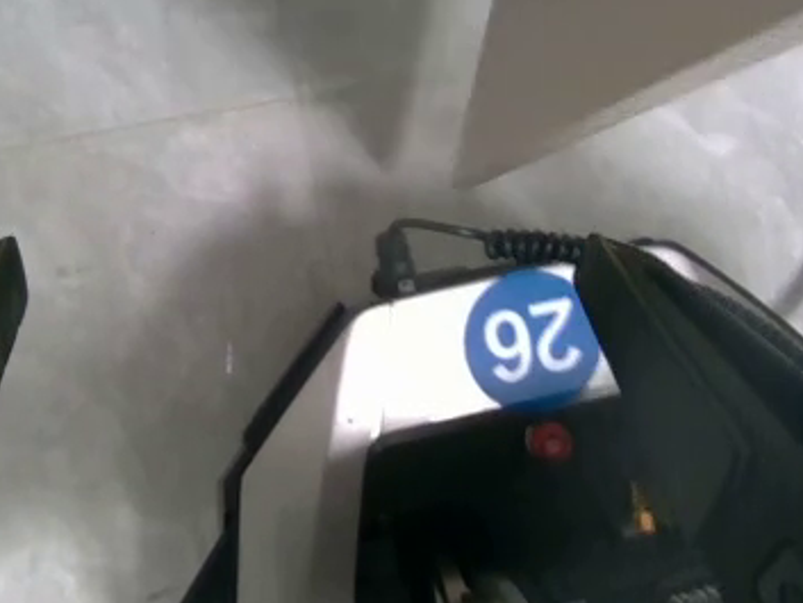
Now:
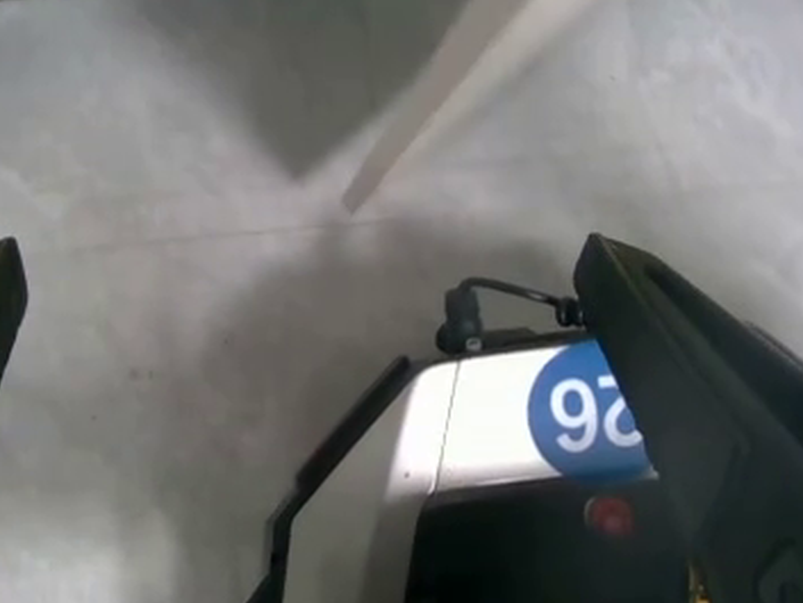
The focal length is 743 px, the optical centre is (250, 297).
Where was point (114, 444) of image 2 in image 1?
[49, 346]
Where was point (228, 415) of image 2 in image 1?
[162, 305]
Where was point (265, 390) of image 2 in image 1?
[196, 277]
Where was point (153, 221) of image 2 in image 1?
[67, 117]
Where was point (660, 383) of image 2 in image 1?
on the gripper
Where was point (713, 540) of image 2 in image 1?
on the gripper
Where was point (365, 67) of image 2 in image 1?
out of view
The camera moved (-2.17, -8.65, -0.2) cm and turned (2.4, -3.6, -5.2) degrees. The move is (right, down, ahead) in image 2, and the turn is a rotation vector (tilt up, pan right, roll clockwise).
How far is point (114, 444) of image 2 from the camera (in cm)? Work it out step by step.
Match in image 1: (49, 346)
Lens distortion: small
With the camera's turn undone = (49, 346) rotated by (-2.4, 3.6, 5.2) degrees = (93, 360)
Disparity in y = 360 - 444 = -84 px
Pixels from centre = 360 - 297 = 63 px
Depth = (focal length · move down - pixels from centre · move ahead) / disparity = (743 · (-8.65) - 63 · (-0.2)) / (-84) = (-6426.95 - (-12.6)) / (-84) = -6414.35 / (-84) = 76.4 cm
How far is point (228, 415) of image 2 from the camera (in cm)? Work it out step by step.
Match in image 1: (162, 305)
Lens distortion: small
With the camera's turn undone = (162, 305) rotated by (-2.4, 3.6, 5.2) degrees = (207, 330)
Disparity in y = 330 - 415 = -85 px
Pixels from centre = 330 - 297 = 33 px
Depth = (focal length · move down - pixels from centre · move ahead) / disparity = (743 · (-8.65) - 33 · (-0.2)) / (-85) = (-6426.95 - (-6.6)) / (-85) = -6420.35 / (-85) = 75.5 cm
